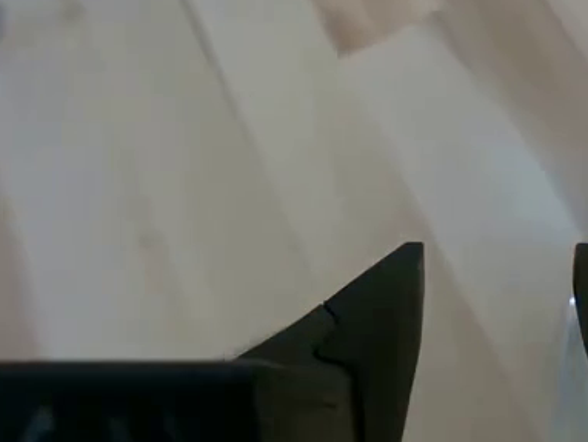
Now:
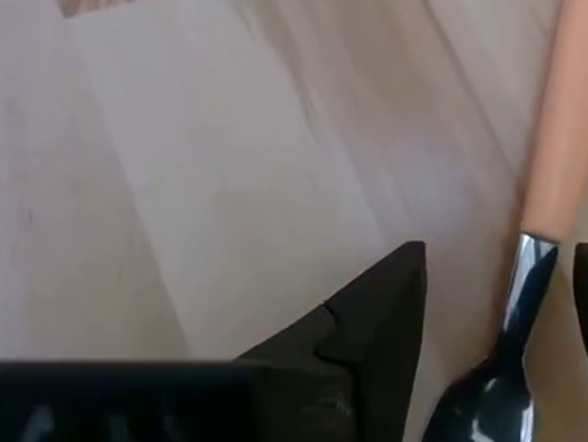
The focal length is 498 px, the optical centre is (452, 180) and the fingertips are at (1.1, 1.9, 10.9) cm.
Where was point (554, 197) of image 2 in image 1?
out of view
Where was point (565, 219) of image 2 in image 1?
out of view
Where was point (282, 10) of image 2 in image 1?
[456, 31]
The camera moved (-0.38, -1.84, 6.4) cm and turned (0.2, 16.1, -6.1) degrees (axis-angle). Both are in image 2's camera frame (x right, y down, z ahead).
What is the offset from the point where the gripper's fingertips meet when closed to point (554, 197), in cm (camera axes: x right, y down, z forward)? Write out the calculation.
Same point in image 1: out of view, so can't triangulate
Depth by eye ≈ 10.6 cm
Right of the camera = (x - centre x) × depth / focal length = (554 - 452) × 10.6 / 498 = 2.2 cm
Down from the camera = (y - centre y) × depth / focal length = (197 - 180) × 10.6 / 498 = 0.4 cm
Offset = (right, down, depth) - fingertips = (2.2, 0.4, 10.6) - (1.1, 1.9, 10.9) = (1.1, -1.5, -0.3) cm
Would the fingertips close on that exact spot? maybe
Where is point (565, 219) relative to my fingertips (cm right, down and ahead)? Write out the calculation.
Same point in image 1: out of view, so can't triangulate
Depth by eye ≈ 10.6 cm
Right of the camera = (x - centre x) × depth / focal length = (565 - 452) × 10.6 / 498 = 2.4 cm
Down from the camera = (y - centre y) × depth / focal length = (219 - 180) × 10.6 / 498 = 0.8 cm
Offset = (right, down, depth) - fingertips = (2.4, 0.8, 10.6) - (1.1, 1.9, 10.9) = (1.3, -1.1, -0.3) cm
Would the fingertips close on that exact spot? maybe
